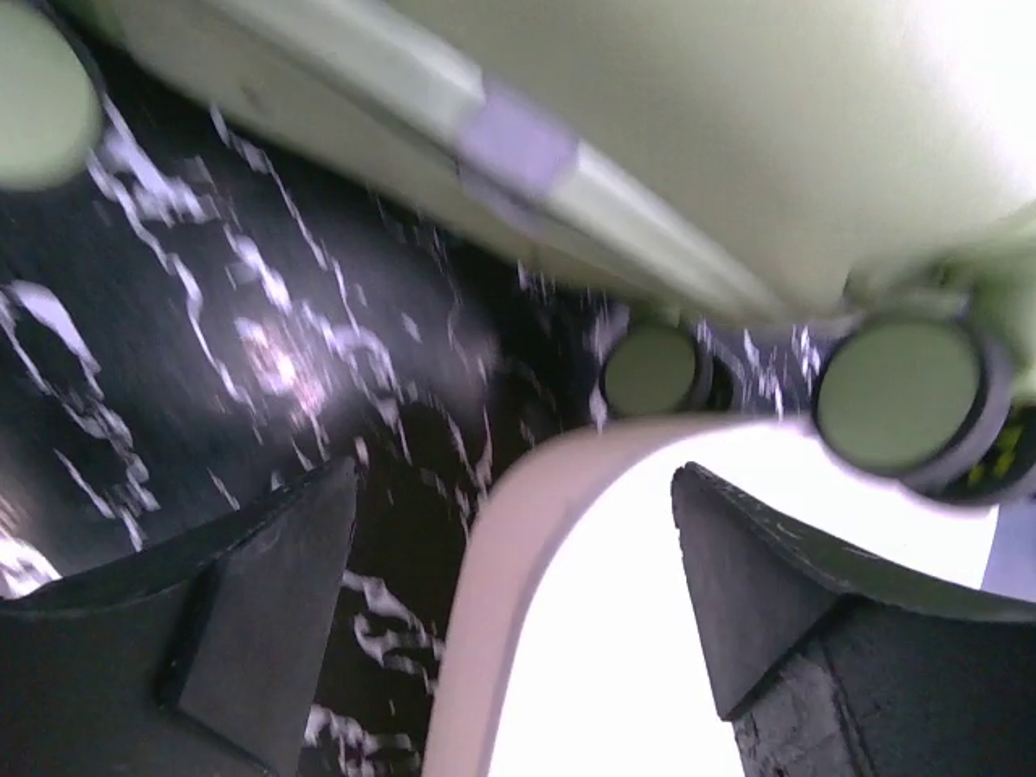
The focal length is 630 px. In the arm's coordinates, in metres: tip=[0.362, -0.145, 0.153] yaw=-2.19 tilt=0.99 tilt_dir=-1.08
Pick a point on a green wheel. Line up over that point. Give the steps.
Green wheel: at (912, 403)
Going straight down, the gripper lands at: (324, 430)
Error right in the picture ~ 0.134 m
Error up in the picture ~ 0.017 m
Picture right, in the arm's axes = (cos(yaw), sin(yaw)) = (cos(-2.19), sin(-2.19)) = (-0.580, -0.814)
Picture up, in the arm's axes = (-sin(yaw), cos(yaw)) = (0.814, -0.580)
Move = error right * picture right + error up * picture up = 0.134 * (-0.580, -0.814) + 0.017 * (0.814, -0.580) = (-0.064, -0.119) m
New position = tip + move = (0.362, -0.145) + (-0.064, -0.119) = (0.298, -0.264) m
Distance to move = sqrt((-0.064)**2 + (-0.119)**2) = 0.135 m
Lined up already (within 0.02 m)? 0.135 >= 0.02, so no
